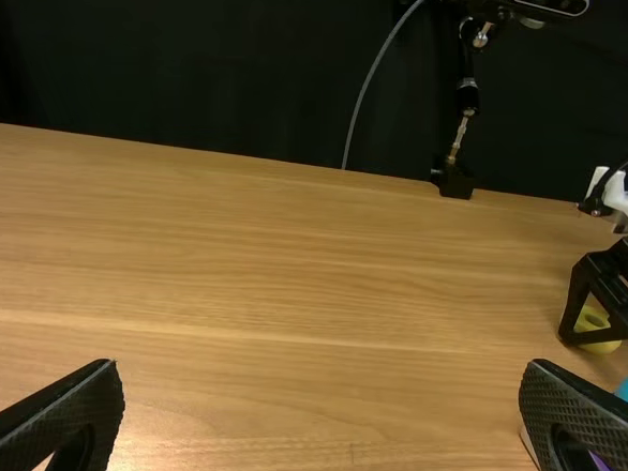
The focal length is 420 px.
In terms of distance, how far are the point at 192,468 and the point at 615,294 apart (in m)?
0.31

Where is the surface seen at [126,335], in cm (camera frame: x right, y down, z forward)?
(-13.0, 7.0, 28.9)

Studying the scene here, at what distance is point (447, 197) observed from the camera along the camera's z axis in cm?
60.0

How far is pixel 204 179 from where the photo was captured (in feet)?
1.70

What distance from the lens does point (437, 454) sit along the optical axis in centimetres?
25.1

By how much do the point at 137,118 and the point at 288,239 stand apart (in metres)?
0.39

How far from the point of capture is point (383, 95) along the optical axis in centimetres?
65.4

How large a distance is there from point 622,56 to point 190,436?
0.80 metres

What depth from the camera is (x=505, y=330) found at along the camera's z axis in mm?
365

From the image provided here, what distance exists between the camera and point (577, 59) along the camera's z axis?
65.4cm

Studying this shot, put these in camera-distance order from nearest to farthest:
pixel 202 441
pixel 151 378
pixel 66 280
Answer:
pixel 202 441, pixel 151 378, pixel 66 280

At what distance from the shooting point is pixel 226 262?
38.1 centimetres

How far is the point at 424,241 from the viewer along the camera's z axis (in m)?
0.48

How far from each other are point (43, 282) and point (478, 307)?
369 millimetres

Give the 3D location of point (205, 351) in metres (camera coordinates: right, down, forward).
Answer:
(-0.075, 0.081, 0.289)

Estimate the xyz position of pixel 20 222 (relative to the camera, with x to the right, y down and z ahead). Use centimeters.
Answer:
(-26.8, -1.2, 38.0)

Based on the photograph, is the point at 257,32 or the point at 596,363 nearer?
the point at 596,363

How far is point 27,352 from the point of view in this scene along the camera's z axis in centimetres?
26.3

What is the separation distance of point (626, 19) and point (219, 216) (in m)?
0.67

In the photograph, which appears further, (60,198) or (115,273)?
(60,198)

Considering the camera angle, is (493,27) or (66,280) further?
(493,27)

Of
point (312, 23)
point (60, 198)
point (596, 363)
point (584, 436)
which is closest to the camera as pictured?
point (584, 436)

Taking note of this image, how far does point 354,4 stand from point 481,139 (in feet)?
1.01
